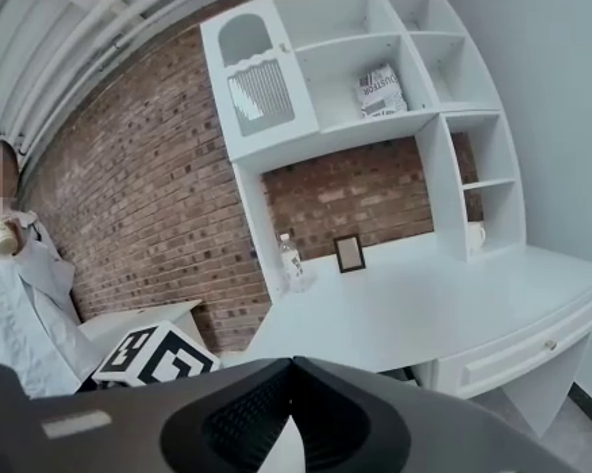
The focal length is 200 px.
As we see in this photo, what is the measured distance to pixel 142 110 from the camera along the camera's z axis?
38.55 inches

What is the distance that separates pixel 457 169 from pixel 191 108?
120.6 centimetres

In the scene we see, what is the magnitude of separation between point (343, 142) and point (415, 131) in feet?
0.989

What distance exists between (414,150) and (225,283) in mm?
1114

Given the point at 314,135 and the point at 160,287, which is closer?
the point at 314,135

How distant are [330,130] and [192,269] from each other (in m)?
0.945

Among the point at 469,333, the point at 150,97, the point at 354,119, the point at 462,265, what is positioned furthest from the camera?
the point at 150,97

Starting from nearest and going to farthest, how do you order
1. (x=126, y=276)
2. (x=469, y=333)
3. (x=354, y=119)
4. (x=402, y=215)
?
(x=469, y=333) < (x=354, y=119) < (x=402, y=215) < (x=126, y=276)

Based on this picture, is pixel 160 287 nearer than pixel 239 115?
No

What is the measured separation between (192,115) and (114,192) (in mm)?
721

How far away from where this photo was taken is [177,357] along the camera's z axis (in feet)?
0.434

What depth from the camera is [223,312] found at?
1.044m

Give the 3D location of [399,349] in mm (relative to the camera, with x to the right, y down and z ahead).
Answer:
(191, 202, 317)

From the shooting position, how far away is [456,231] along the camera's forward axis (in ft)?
2.017

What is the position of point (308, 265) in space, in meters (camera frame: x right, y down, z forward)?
(0.056, 0.125, 0.873)

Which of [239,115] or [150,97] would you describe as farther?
[150,97]

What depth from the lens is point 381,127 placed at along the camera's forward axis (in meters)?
0.633

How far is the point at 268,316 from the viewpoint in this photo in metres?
0.592

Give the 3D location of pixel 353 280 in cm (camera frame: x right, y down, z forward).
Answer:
(21.0, 15.7, 71.7)

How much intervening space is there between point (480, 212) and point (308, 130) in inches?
35.04

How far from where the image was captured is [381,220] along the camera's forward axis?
2.890 ft

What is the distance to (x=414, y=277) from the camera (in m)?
0.592

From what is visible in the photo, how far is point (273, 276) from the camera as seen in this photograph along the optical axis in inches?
28.90
